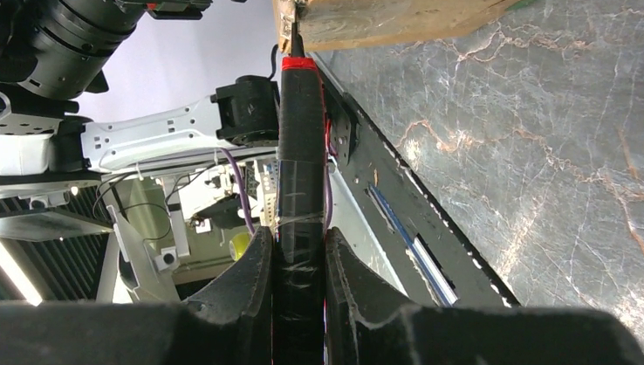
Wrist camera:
> How far from the camera would you say the spot at (57, 288) is, in centimeters?
362.3
> Can you tell how far the spot at (378, 136) is from the camera, in centimeters?
39.7
> What's the distance between the spot at (66, 83) and the spot at (57, 288), in centimeters?
433.0
> How do the spot at (66, 83) and the spot at (578, 77) compare, which is closer to the camera?
spot at (578, 77)
> Estimate the distance from the camera to the spot at (345, 111). Answer in centimeters.
45.9
> Determine whether the spot at (72, 261) or the spot at (504, 242) is closer to the camera.
spot at (504, 242)
